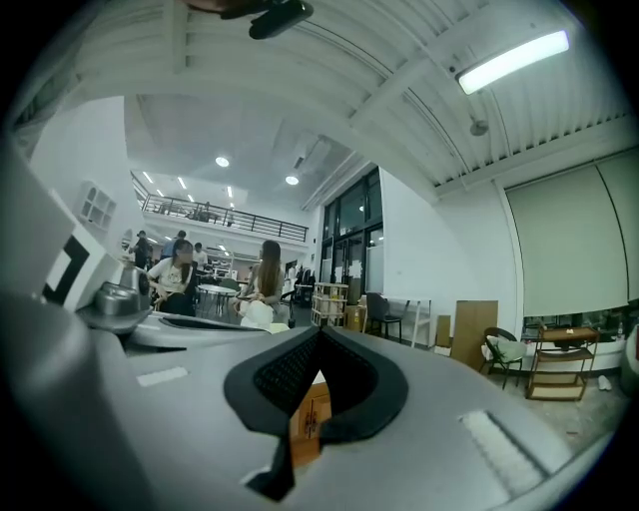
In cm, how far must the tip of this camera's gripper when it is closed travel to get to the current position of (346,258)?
477.6

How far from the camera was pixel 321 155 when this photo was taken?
470.6cm

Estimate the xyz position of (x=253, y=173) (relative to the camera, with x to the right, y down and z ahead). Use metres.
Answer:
(-2.959, -3.482, 5.766)

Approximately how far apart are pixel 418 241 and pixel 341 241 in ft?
9.690

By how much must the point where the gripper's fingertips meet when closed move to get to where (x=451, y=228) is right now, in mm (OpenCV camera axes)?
(2082, -459, 1845)

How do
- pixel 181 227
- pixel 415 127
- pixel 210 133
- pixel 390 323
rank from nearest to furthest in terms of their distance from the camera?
pixel 415 127 < pixel 390 323 < pixel 210 133 < pixel 181 227

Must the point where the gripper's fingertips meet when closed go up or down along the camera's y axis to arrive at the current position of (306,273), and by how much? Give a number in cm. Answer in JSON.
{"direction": "down", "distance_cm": 78.9}

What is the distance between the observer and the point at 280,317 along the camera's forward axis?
3274 mm

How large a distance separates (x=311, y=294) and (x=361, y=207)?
139.63 inches

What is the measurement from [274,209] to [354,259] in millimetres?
4677

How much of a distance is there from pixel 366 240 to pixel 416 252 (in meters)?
1.779

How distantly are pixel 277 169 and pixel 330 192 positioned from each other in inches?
95.22

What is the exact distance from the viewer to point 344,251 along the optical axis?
4947mm

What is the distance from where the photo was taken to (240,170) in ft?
18.135

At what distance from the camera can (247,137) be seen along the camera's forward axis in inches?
160.14

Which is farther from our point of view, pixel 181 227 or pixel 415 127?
pixel 181 227

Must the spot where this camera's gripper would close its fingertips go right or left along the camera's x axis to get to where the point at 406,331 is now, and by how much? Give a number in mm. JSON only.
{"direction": "right", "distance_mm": 1445}

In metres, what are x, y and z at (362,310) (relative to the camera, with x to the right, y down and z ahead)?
(0.765, 1.063, 2.641)

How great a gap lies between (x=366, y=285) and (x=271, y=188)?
607.9cm

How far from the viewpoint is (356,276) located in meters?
4.296

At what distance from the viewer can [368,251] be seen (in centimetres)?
409.0

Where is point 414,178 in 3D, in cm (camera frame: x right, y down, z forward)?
(130.0, -105.2, 178.3)

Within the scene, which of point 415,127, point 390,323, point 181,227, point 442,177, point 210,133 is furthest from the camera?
point 181,227

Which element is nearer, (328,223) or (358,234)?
(358,234)

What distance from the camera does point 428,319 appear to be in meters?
1.824

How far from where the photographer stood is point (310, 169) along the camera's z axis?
5.430 m

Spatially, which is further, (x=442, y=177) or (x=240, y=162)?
(x=240, y=162)
